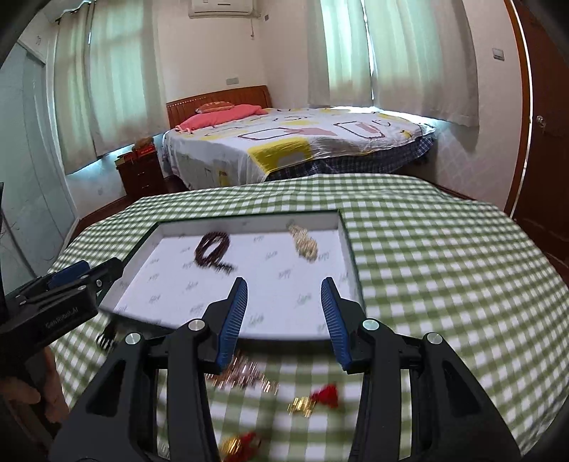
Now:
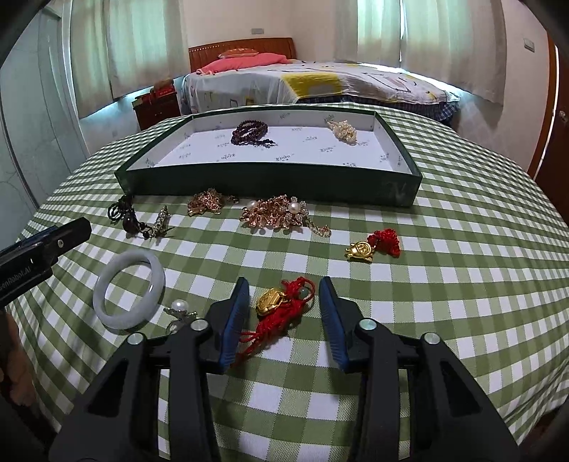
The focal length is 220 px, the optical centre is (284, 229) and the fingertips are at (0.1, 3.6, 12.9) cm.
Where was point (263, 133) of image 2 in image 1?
[225, 250]
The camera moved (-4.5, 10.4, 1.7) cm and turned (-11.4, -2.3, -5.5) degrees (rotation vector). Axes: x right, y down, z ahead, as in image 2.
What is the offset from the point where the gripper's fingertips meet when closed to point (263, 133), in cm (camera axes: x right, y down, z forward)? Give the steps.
Same point in image 1: (225, 250)
Lens distortion: too large to triangulate
Estimated depth ≈ 30.8 cm
Right of the camera ≈ -3.2 cm
Down from the camera ≈ -14.4 cm
From the fingertips = (right, down, depth) − fingertips = (-3.2, -14.4, 30.8) − (0.1, 3.6, 12.9) = (-3.3, -18.0, 17.9) cm
Is that point where the fingertips would close? no
